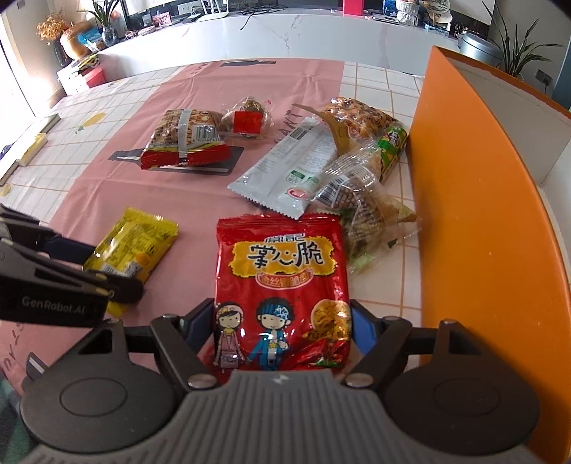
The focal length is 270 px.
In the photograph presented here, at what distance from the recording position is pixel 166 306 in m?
0.173

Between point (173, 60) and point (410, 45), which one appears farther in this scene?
point (173, 60)

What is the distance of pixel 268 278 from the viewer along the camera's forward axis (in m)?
0.139

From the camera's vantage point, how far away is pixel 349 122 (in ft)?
0.808

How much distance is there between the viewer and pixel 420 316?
0.159m

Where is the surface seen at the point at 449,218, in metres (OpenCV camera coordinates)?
(0.102, -0.013, 0.140)

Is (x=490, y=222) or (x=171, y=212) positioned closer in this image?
(x=490, y=222)

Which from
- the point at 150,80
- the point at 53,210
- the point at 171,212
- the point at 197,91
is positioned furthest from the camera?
the point at 150,80

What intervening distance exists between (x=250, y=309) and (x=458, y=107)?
0.171m

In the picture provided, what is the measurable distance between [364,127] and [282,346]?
0.717 ft

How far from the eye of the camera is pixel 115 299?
140 mm

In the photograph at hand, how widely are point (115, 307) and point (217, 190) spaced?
130mm

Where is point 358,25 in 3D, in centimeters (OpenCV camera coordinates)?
(43.2, -120.5, 109.2)

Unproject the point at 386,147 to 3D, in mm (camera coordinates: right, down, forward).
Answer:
(95, -85, 220)

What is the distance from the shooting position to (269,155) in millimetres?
231

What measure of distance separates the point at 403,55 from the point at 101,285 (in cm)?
172.9

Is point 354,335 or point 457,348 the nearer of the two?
point 457,348

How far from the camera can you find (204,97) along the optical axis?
0.328 m

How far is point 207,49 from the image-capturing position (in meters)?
1.342

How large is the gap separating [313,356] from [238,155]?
0.654 feet

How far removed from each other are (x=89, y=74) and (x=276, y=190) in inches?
88.95

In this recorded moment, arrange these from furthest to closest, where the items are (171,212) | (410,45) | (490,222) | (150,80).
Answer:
1. (410,45)
2. (150,80)
3. (171,212)
4. (490,222)

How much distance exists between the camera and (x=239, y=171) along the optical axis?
0.238 metres
